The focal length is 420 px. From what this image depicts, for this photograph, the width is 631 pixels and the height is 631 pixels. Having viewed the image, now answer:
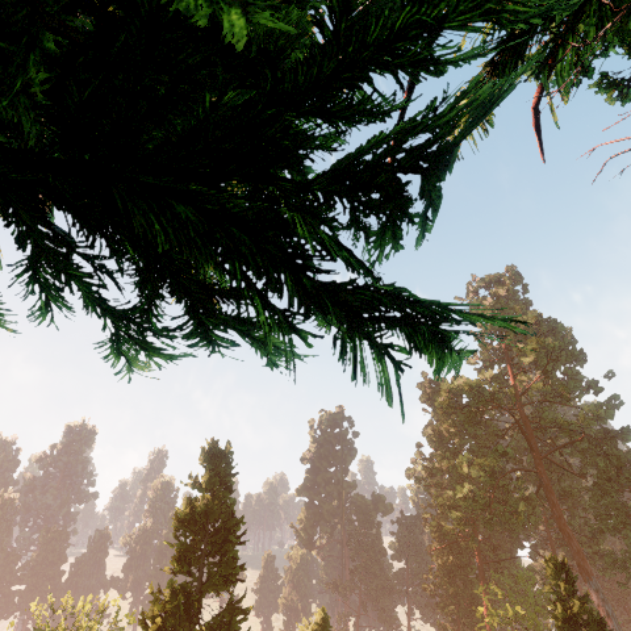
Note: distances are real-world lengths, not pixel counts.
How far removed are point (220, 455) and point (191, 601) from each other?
9.08 meters

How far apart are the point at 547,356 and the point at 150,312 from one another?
55.1 meters

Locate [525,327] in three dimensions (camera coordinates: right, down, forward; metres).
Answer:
(25.56, 1.67, 52.81)

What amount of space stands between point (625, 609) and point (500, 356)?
130 ft

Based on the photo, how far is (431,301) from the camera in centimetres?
225

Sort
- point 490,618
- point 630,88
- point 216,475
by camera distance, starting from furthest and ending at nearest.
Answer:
point 490,618
point 216,475
point 630,88

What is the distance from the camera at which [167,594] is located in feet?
77.9

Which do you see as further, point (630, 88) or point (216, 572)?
point (216, 572)

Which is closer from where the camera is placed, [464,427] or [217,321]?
[217,321]

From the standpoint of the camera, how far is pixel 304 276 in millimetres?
2332

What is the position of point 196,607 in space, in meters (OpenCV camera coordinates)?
(-6.65, 16.33, 22.69)

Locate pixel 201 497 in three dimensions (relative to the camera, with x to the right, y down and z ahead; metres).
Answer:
(-7.57, 12.11, 27.20)

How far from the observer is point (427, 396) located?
61.4 metres

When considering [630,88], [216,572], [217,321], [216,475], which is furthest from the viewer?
[216,475]

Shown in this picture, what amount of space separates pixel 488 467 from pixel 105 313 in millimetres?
52623

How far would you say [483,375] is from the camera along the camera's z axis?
56790mm

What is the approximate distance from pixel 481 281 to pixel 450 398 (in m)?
20.7

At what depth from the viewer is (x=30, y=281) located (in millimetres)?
2190

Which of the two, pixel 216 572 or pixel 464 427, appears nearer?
pixel 216 572

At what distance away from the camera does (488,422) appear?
58.6 meters

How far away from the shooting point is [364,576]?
73028 mm

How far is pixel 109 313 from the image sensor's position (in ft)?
7.96

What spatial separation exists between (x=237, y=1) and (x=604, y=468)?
2326 inches
